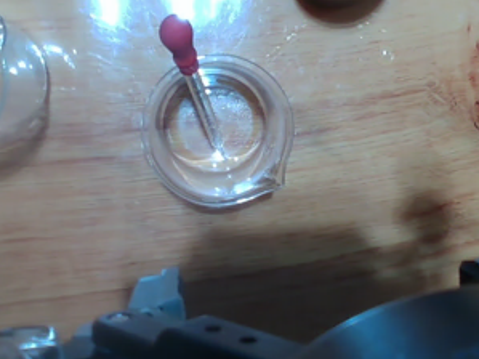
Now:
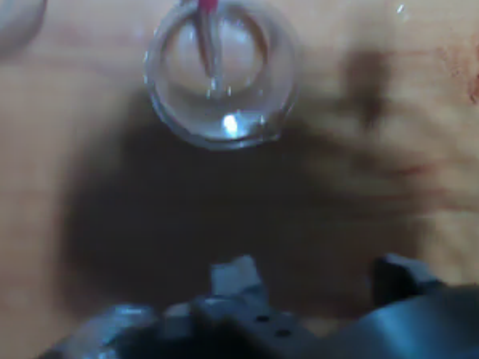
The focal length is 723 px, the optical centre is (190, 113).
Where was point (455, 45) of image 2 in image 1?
[447, 77]
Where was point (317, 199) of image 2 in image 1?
[346, 253]
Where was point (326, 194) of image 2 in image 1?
[353, 246]
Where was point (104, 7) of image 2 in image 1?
[104, 100]
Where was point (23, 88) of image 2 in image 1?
[38, 192]
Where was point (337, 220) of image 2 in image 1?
[370, 271]
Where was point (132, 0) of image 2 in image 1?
[128, 90]
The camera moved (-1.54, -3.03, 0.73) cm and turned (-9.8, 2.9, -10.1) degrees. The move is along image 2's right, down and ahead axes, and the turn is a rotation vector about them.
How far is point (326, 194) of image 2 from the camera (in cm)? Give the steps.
In image 1: (353, 246)
Lens distortion: small
Corrected for the turn = (353, 246) rotated by (9.8, -2.9, 10.1) degrees = (298, 143)
Shift in y = 143 - 194 = -51 px
Pixels from centre = 143 - 113 = 30 px
Depth = (focal length * move down - pixels from centre * move ahead) / shift = (723 * (-3.03) - 30 * 0.73) / (-51) = (-2190.69 - 21.9) / (-51) = -2212.59 / (-51) = 43.4 cm
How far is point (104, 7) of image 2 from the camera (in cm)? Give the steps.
In image 1: (104, 100)
Lens distortion: small
Corrected for the turn = (104, 100) rotated by (9.8, -2.9, 10.1) degrees = (79, -44)
Shift in y = -44 - 7 = -51 px
Pixels from centre = -44 - 113 = -157 px
Depth = (focal length * move down - pixels from centre * move ahead) / shift = (723 * (-3.03) - (-157) * 0.73) / (-51) = (-2190.69 - (-114.61)) / (-51) = -2076.08 / (-51) = 40.7 cm
